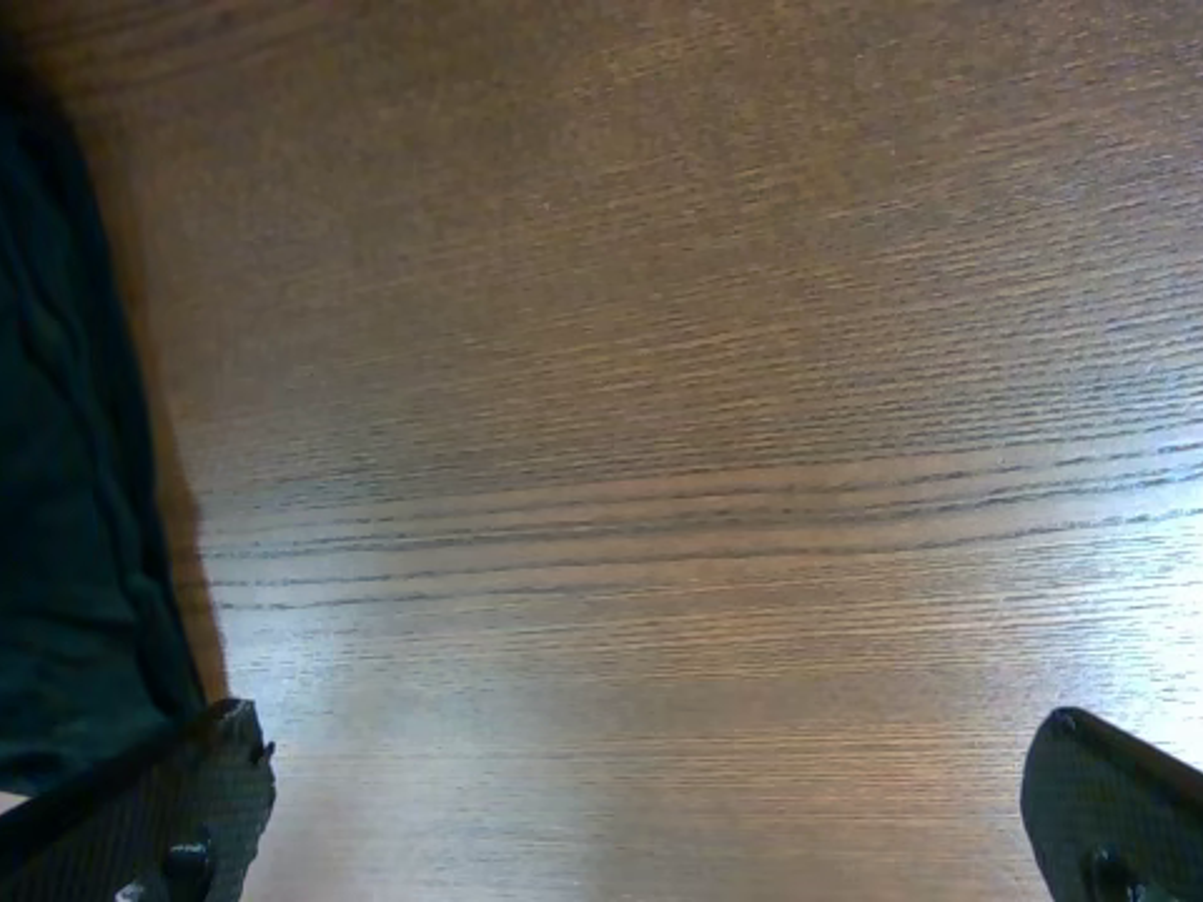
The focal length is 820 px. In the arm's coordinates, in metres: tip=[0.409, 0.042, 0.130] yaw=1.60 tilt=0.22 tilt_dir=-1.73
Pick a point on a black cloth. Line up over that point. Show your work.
Black cloth: pixel (21, 660)
Spot straight below the gripper: (761, 385)
Error right in the image ≈ -0.289 m
Error up in the image ≈ -0.136 m
Image right, in the arm's axes = (cos(yaw), sin(yaw)) = (cos(1.60), sin(1.60)) = (-0.029, 1.000)
Image up, in the arm's axes = (-sin(yaw), cos(yaw)) = (-1.000, -0.029)
Move = error right × image right + error up × image up = -0.289 × (-0.029, 1.000) + (-0.136) × (-1.000, -0.029) = (0.144, -0.285) m
New position = tip + move = (0.409, 0.042) + (0.144, -0.285) = (0.553, -0.243) m
Distance to move = √(0.144² + (-0.285)²) = 0.319 m
Lined up before the move (within 0.02 m)? 0.319 ≥ 0.02, so no
